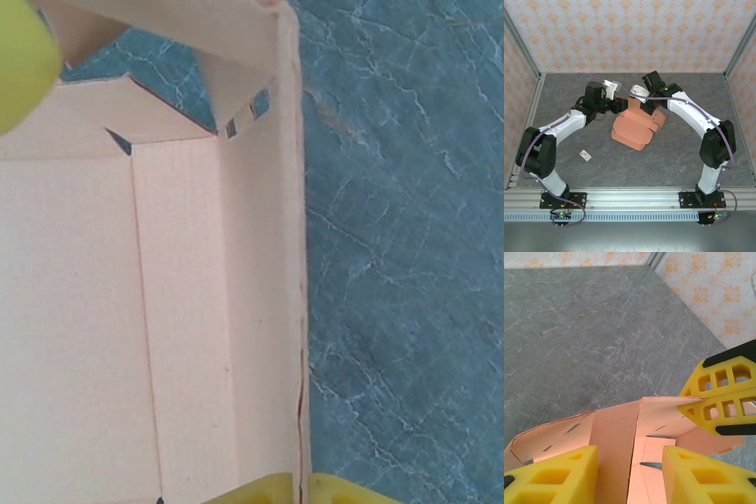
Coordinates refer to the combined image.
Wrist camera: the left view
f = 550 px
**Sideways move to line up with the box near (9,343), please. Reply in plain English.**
Looks like 11.0 centimetres to the left.

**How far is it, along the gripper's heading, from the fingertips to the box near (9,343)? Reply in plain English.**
About 10.3 centimetres, forward only.

